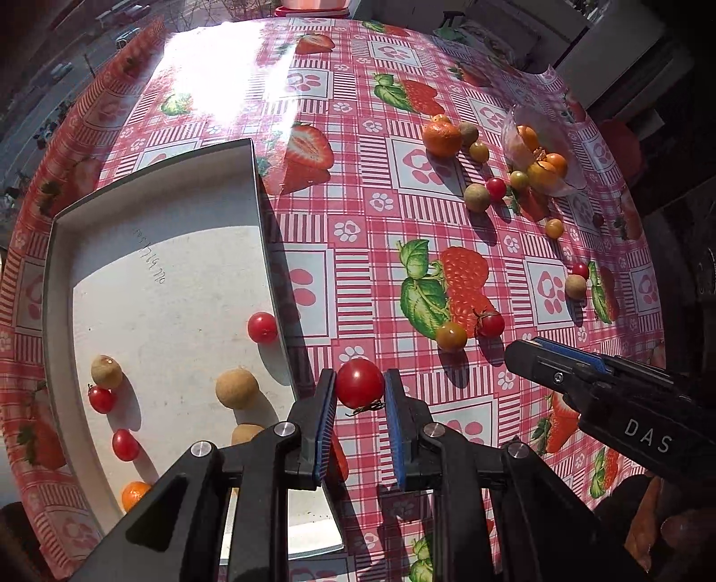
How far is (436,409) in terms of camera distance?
0.620 ft

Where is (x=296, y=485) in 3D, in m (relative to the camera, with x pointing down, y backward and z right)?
(0.054, -0.069, -0.019)

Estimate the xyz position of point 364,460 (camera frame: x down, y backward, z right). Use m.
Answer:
(0.109, -0.172, 0.003)

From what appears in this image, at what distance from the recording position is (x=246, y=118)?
0.209 metres

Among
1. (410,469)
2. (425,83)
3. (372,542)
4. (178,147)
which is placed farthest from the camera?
(425,83)

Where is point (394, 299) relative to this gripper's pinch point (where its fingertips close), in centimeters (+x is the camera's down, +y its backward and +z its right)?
(-3.9, -6.8, 2.5)

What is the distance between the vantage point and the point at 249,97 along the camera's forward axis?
0.215m

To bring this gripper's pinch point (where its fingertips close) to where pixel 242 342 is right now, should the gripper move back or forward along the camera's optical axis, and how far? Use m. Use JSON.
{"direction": "forward", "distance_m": 0.039}

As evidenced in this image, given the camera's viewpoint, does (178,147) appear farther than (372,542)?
Yes

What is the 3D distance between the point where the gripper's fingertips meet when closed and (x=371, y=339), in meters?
0.061

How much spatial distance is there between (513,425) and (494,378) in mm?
51

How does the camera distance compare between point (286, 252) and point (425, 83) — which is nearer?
point (286, 252)

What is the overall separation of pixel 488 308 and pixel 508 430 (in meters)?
0.108

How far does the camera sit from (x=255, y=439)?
7.6cm

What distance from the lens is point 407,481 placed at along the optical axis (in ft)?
0.226

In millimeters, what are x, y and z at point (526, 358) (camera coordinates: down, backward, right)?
(30, -133, 94)

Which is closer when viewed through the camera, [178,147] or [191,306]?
[191,306]

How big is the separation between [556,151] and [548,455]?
1.197 feet

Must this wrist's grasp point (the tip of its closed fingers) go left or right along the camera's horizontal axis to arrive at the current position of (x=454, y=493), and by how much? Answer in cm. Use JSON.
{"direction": "right", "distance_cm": 2.4}

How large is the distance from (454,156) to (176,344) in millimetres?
298

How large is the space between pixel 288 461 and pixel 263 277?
5.31 inches

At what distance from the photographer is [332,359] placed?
0.599ft

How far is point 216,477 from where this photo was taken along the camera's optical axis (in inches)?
2.46

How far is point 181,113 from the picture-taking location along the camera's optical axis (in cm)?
19.8

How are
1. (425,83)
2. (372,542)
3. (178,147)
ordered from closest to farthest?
(372,542) → (178,147) → (425,83)

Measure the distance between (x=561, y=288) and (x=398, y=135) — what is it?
0.231 metres

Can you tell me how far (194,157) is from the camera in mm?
158
